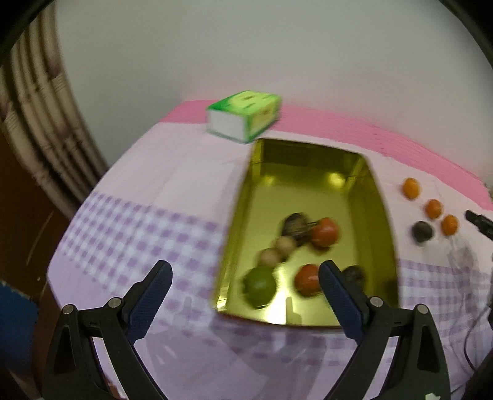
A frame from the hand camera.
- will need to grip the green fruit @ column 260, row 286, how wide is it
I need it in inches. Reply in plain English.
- Measured across, the green fruit @ column 260, row 286 comes to 1.3 inches.
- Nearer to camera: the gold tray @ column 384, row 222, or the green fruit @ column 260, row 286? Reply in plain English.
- Between the gold tray @ column 384, row 222 and the green fruit @ column 260, row 286, the one more in the foreground is the green fruit.
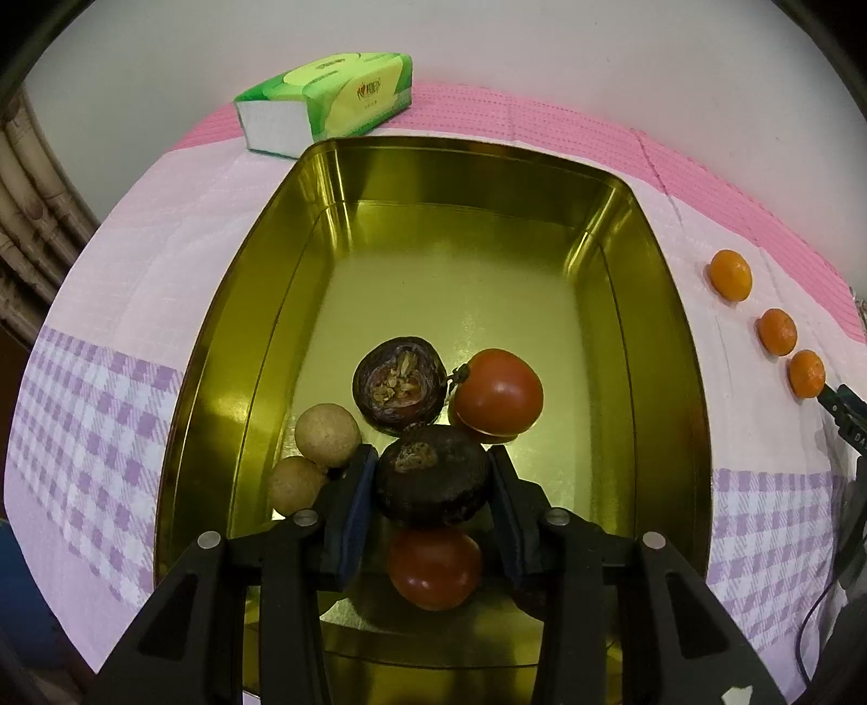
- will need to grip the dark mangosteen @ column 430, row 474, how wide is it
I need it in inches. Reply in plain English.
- Measured across, the dark mangosteen @ column 430, row 474 comes to 1.5 inches.
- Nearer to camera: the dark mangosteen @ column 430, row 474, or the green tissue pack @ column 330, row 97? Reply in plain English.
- Between the dark mangosteen @ column 430, row 474 and the green tissue pack @ column 330, row 97, the one more in the foreground is the dark mangosteen.
